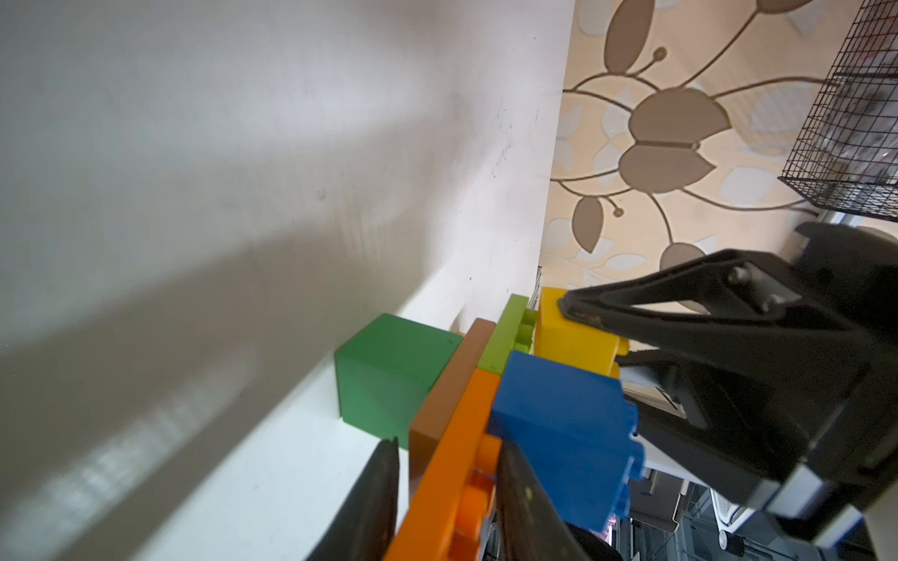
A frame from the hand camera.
Measure how far the orange brick at column 456, row 437 is from the gripper's fingertips.
roughly 1.6 cm
